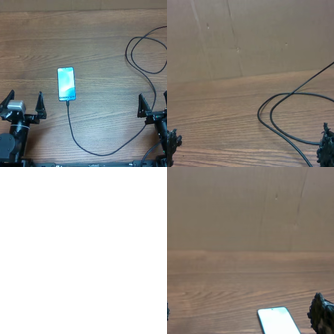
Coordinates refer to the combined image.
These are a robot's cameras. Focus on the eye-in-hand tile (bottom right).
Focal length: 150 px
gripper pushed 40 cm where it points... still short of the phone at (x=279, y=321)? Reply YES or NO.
NO
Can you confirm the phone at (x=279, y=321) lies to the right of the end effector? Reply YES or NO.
YES
